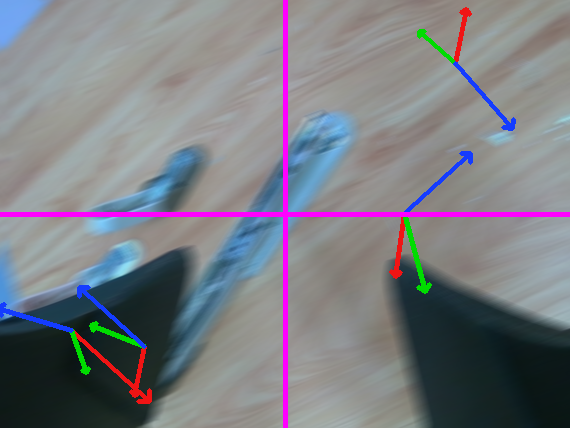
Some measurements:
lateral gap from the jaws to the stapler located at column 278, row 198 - 1.1 cm left
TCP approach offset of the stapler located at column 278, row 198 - 10.2 cm
